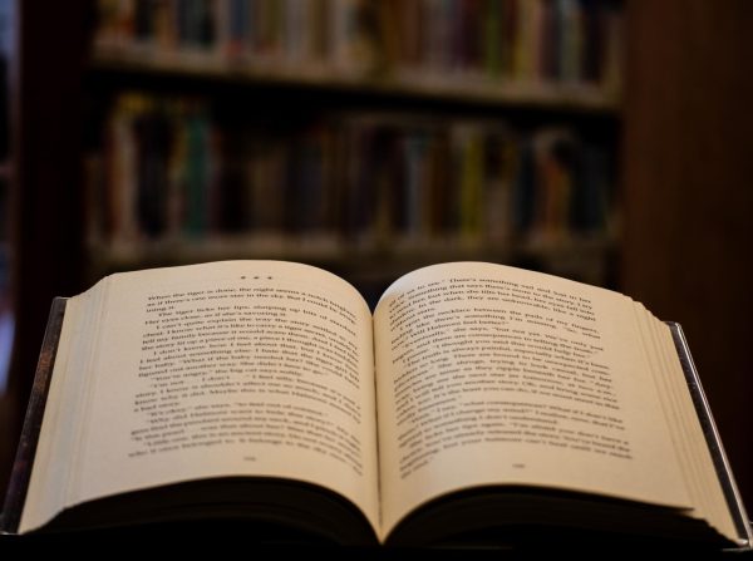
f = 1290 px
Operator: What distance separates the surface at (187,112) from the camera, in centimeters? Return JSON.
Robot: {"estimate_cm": 195.9}
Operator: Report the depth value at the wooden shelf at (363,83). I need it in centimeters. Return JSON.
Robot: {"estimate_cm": 204.4}
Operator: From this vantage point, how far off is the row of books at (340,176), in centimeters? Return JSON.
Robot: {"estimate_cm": 205.8}
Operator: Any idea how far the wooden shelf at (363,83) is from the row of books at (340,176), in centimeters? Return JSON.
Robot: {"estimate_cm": 15.1}
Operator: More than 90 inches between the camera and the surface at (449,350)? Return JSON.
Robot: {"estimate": false}
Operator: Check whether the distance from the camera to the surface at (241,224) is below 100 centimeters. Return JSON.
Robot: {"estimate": false}
